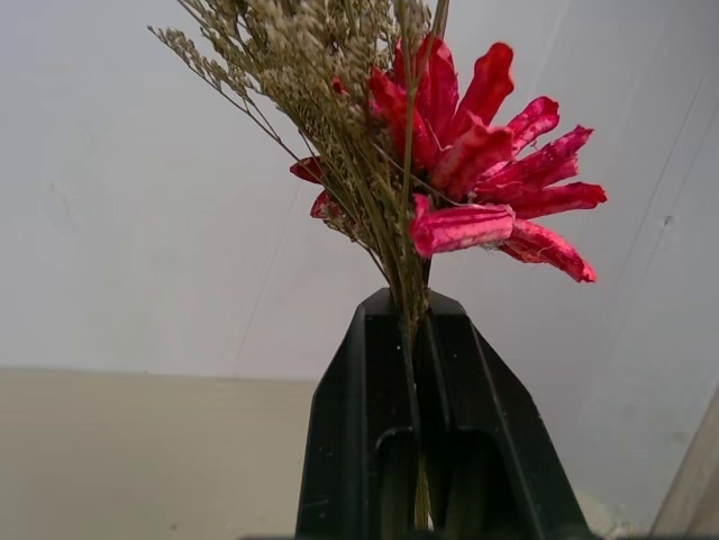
What's the depth of the surface at (227,271) in this frame (centimetres)? Answer in JSON. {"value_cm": 54.5}
At what distance from the camera does the surface at (251,41) appear (centimetres)? Answer in JSON. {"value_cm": 8.8}
How far away does the surface at (396,282) sit from the point where this was shot (centimetres)? Answer in JSON. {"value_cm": 8.4}
What distance separates the surface at (337,53) from the camera (centimetres)? Answer in JSON. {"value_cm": 8.5}
depth from camera for the surface at (425,138)
Give it in centimetres. Answer in JSON. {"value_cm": 8.2}
what is distance of the surface at (383,176) to the camera
Give it in centimetres. Answer in JSON. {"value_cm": 8.5}
Using depth, how far is the surface at (337,53) from the surface at (396,282) (centimetres)? Answer in JSON. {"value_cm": 4.6}
